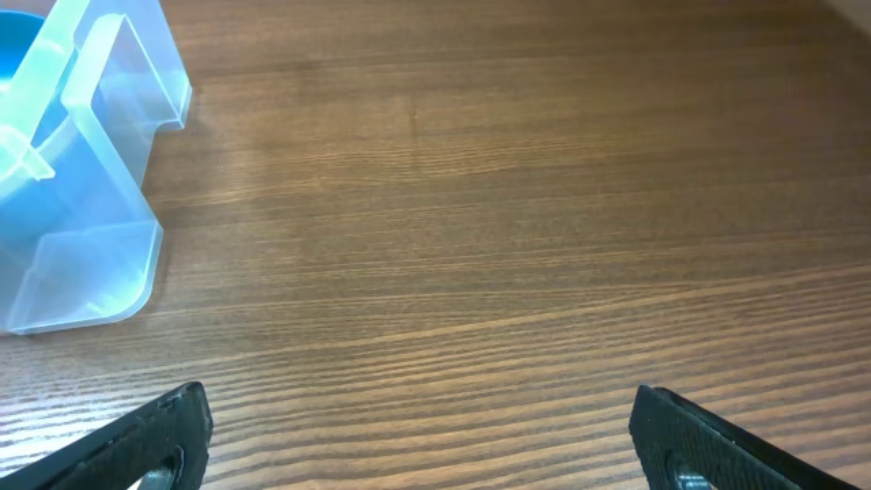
I need to line up with the container @ (95, 86). How far sideways? (Unit: cm) 17.9 to the left
Teleop check — nudging the hand 10 cm forward, would it still be short of the container @ (95, 86)? Reply YES or NO. YES
What up/down adjustment of the end effector, in its own frame, centers it on the container @ (95, 86)? (Unit: cm) 5.1 up
